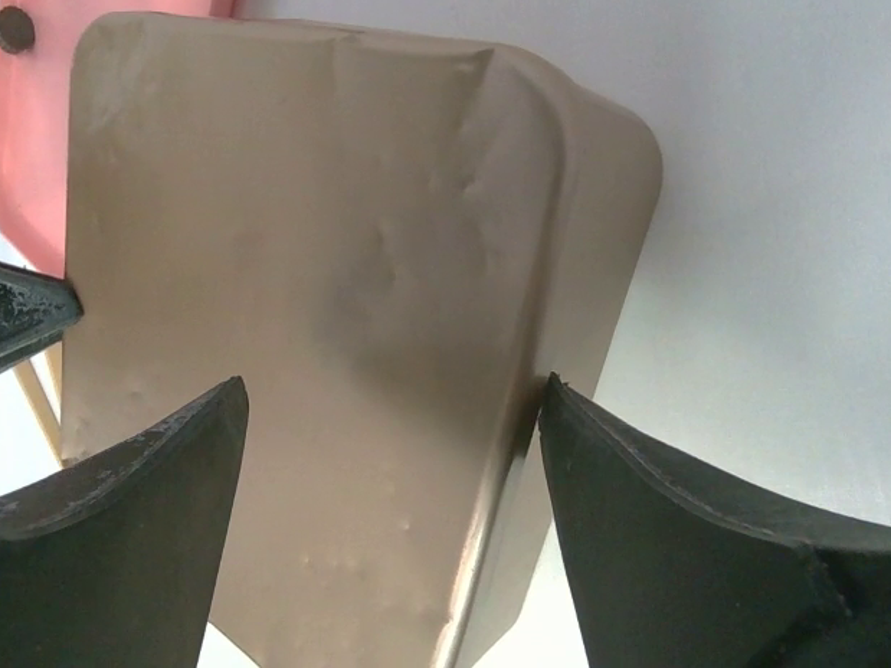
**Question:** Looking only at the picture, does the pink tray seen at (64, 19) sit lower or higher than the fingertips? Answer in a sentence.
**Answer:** The pink tray seen at (64, 19) is higher in the picture.

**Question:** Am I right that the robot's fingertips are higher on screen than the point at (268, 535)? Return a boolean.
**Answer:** True.

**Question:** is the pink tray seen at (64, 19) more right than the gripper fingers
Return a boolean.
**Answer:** False

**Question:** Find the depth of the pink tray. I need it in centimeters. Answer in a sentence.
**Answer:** The pink tray lies at roughly 36.0 cm from the camera.

